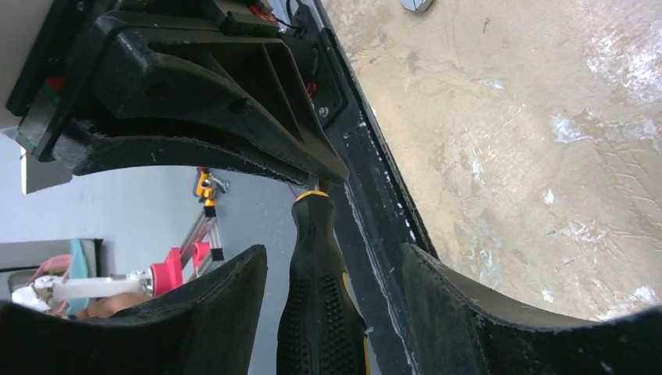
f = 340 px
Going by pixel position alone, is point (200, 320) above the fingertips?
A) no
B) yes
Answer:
A
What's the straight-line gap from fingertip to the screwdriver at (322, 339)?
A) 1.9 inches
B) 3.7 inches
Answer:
A
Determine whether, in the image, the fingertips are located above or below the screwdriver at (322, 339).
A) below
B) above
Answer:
B
